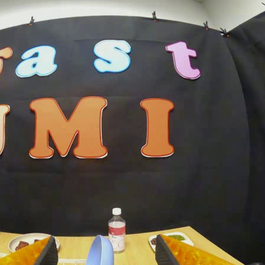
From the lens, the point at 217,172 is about 85.8cm away.
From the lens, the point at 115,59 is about 91.2cm away.
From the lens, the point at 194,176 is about 86.0cm away.
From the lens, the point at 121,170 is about 81.5cm away.
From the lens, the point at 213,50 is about 98.5cm away.
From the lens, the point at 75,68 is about 87.0cm away.
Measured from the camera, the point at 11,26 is 86.7cm away.
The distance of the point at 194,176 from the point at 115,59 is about 75.2cm.
